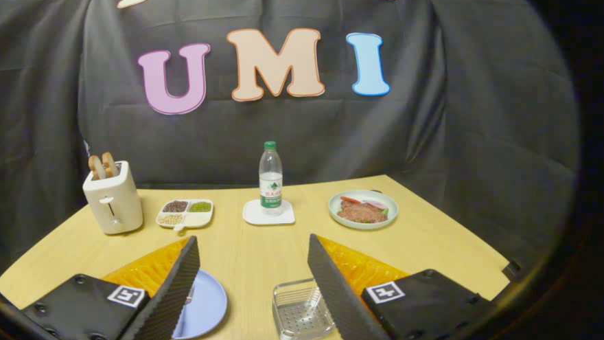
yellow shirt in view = no
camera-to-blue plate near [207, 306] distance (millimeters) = 281
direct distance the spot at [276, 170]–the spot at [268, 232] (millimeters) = 183
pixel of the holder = [301, 312]
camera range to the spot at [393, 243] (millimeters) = 482
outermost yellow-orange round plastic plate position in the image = not in this picture
